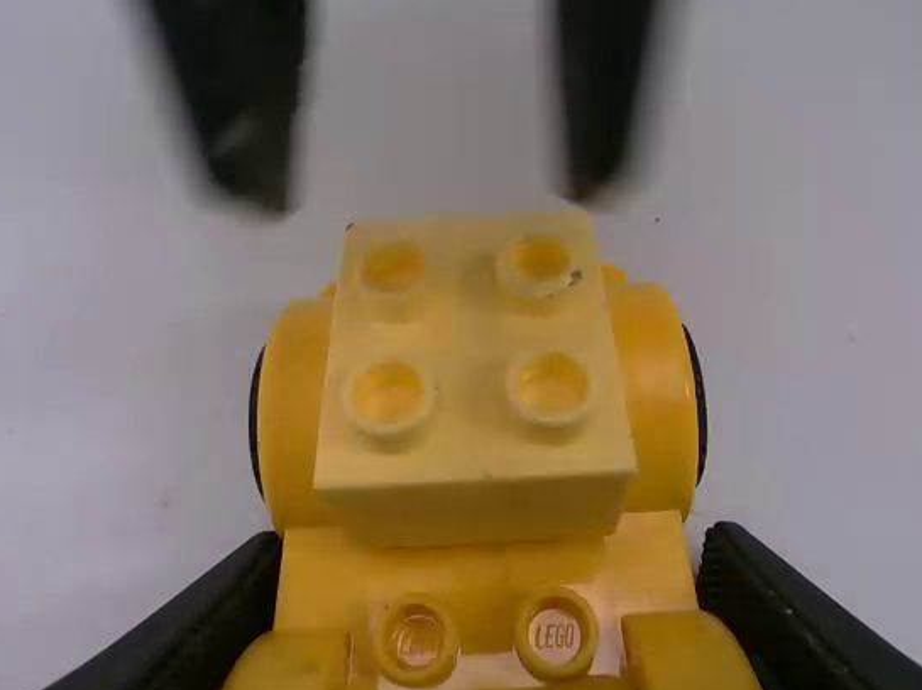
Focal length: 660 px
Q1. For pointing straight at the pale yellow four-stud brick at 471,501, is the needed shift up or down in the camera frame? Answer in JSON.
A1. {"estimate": "up"}

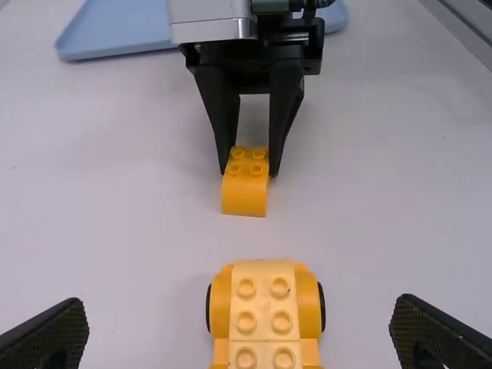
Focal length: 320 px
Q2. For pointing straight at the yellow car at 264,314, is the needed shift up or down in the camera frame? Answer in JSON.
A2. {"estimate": "down"}

